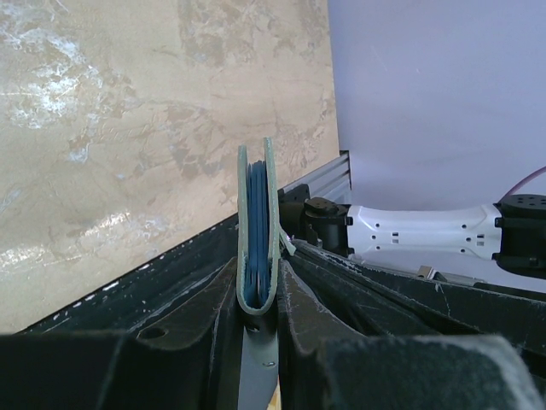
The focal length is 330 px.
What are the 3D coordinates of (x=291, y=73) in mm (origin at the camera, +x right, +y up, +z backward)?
(23, 241, -598)

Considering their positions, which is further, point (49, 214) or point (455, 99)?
point (455, 99)

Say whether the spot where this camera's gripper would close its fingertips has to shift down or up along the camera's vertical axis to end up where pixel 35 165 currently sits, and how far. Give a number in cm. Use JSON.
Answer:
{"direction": "up", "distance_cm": 6.3}

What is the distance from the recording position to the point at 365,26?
2.173 feet

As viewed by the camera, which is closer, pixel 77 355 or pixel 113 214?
pixel 77 355

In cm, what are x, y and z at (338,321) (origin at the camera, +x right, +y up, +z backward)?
(1.4, -2.7, -7.8)

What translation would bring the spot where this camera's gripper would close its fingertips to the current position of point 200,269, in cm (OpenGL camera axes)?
(-10.2, -6.2, -31.9)

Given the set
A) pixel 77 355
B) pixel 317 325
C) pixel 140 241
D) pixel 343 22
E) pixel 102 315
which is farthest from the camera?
pixel 343 22

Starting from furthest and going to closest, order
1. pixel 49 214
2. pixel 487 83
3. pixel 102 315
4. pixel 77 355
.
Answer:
pixel 487 83, pixel 102 315, pixel 49 214, pixel 77 355

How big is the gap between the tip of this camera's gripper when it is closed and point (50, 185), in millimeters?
269

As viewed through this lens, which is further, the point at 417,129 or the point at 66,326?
the point at 417,129

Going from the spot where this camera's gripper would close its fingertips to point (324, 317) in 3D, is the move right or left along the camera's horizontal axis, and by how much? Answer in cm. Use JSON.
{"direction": "right", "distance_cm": 1.9}

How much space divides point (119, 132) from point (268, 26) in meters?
0.32

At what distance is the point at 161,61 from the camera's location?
0.39 metres

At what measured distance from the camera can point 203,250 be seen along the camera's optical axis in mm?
471

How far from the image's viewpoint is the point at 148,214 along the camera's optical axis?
1.308ft

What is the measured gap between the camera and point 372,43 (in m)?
0.67

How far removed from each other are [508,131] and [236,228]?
1.693ft

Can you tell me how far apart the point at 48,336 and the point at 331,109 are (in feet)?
2.44

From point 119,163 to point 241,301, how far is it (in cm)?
31.4

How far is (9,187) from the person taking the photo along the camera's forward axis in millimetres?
288

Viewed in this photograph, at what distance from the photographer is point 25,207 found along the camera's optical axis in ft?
0.98

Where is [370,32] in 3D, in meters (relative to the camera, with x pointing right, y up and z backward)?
(0.185, 0.352, -0.661)

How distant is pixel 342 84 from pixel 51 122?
0.59 meters

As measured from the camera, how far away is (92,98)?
1.099 ft

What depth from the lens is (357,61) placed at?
0.70 m

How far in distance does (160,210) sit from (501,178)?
2.029 ft
